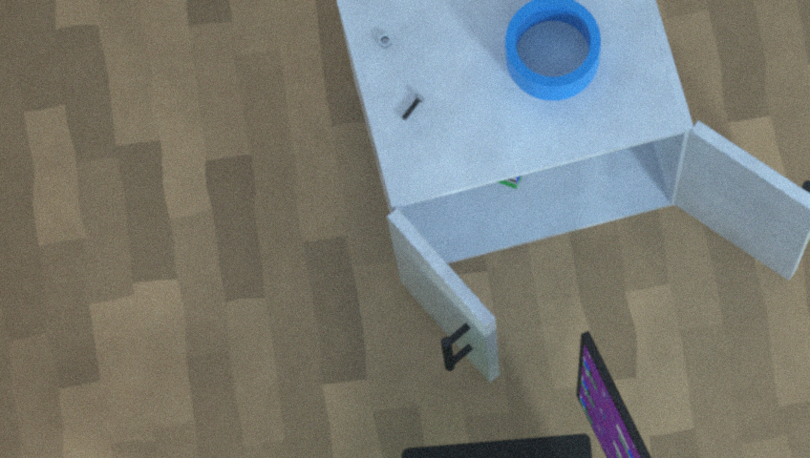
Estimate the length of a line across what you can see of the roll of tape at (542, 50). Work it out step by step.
Actual size ≈ 9.5 cm
Edges: (505, 50), (600, 50)
Apparent size = 600 - 505 = 95 px
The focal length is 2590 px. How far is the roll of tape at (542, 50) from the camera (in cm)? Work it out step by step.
Depth = focal length · actual size / apparent size = 2590 · 9.5 / 95 = 259.0 cm
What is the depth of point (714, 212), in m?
2.829
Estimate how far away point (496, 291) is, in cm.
289.4
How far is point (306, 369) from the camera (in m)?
2.883
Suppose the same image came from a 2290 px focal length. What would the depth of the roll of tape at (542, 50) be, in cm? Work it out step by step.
Depth = focal length · actual size / apparent size = 2290 · 9.5 / 95 = 229.0 cm
